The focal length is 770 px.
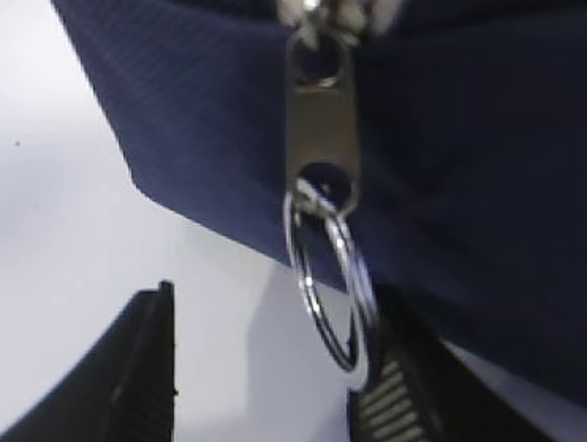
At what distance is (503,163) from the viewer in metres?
0.095

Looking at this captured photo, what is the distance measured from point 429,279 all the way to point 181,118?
0.046 m

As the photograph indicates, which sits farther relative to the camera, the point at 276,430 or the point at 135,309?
the point at 276,430

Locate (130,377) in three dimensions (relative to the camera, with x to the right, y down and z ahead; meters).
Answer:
(-0.019, 0.018, 0.090)

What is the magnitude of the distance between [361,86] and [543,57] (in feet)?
0.069

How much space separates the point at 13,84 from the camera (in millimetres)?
226

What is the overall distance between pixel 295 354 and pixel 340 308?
0.013 metres

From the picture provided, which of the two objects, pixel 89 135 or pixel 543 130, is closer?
pixel 543 130

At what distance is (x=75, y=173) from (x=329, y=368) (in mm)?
88

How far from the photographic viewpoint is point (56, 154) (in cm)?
20.7

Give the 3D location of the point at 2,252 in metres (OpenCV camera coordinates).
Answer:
(-0.073, 0.008, 0.192)

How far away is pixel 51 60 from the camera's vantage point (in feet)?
0.749

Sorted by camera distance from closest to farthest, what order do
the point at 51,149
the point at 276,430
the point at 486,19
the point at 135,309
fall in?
the point at 486,19, the point at 135,309, the point at 276,430, the point at 51,149

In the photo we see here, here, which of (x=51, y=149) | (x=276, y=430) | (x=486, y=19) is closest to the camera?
(x=486, y=19)

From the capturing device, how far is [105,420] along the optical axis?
82mm

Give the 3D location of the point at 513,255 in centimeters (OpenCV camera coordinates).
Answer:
(3.0, 0.5, 10.9)

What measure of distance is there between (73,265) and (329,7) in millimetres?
124

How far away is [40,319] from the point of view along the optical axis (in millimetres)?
180

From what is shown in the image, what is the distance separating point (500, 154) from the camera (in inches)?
3.68

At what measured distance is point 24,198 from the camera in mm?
201

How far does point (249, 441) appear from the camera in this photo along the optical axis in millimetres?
155

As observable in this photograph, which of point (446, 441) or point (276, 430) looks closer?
point (446, 441)

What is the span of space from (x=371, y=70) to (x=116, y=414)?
0.154 feet
